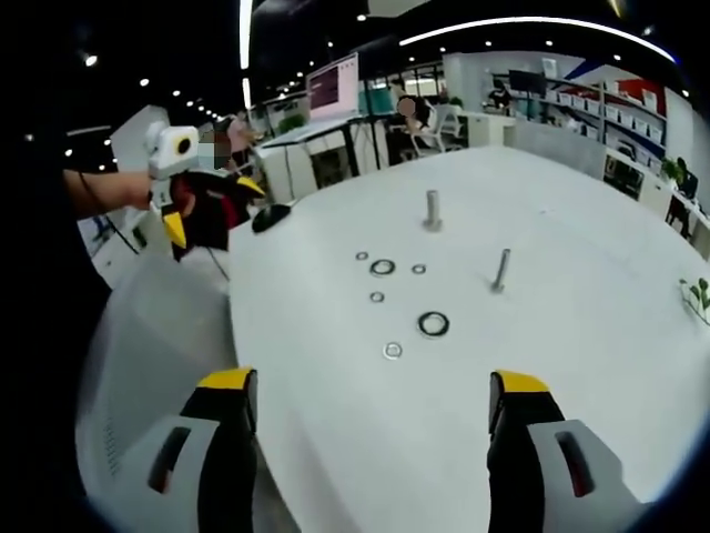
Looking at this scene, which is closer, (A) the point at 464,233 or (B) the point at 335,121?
(A) the point at 464,233

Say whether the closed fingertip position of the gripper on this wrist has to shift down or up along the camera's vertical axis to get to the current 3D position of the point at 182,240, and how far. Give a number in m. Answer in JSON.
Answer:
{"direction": "up", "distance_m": 0.095}

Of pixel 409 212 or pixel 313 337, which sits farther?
pixel 409 212

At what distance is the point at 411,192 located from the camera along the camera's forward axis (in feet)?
1.670

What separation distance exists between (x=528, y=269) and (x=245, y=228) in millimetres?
588

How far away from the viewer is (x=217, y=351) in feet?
0.827

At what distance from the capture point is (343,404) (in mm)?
187

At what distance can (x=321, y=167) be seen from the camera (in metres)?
2.305

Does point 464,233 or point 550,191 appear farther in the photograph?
point 550,191

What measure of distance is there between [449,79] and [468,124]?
101.1 cm

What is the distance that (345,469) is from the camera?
0.140m

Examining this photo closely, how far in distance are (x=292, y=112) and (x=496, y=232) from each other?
4.919m

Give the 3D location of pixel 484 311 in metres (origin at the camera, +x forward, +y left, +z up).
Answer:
(0.236, -0.134, -0.044)

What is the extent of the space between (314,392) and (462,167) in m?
0.699

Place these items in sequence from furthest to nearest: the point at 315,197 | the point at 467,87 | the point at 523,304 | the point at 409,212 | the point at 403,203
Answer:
1. the point at 467,87
2. the point at 315,197
3. the point at 403,203
4. the point at 409,212
5. the point at 523,304

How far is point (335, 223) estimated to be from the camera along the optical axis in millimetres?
448

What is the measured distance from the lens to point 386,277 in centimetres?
30.7

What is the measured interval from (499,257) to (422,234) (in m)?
0.129

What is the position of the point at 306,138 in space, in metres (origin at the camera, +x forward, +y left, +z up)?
(0.604, 0.168, 0.397)

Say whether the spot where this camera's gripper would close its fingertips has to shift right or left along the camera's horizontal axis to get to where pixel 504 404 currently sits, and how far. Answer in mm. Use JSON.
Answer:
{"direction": "right", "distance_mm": 52}

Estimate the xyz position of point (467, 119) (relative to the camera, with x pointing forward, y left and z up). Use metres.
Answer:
(2.678, -1.522, 2.236)

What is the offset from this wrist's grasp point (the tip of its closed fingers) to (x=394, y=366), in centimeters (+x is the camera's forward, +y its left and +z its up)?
(8.4, -2.5, -2.8)

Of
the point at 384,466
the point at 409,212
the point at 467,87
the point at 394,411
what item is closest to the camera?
the point at 384,466

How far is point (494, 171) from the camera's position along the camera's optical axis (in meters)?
0.576

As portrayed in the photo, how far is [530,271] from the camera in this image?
264 millimetres

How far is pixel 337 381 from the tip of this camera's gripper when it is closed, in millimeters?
95

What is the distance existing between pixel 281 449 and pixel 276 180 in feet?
7.753
